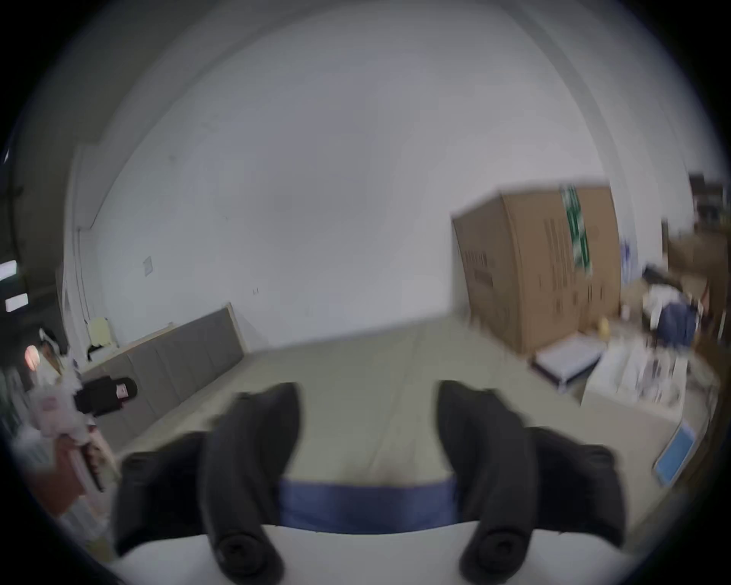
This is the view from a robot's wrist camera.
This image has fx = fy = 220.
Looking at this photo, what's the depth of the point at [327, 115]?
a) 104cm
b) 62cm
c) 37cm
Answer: a
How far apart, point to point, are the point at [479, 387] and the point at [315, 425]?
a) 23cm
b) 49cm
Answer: b
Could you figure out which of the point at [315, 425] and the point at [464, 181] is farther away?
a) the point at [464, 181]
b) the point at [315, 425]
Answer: a
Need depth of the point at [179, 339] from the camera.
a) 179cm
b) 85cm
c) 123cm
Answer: b
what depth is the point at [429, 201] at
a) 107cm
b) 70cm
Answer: a
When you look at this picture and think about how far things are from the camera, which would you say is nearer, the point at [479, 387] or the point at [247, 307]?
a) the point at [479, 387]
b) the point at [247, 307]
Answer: a
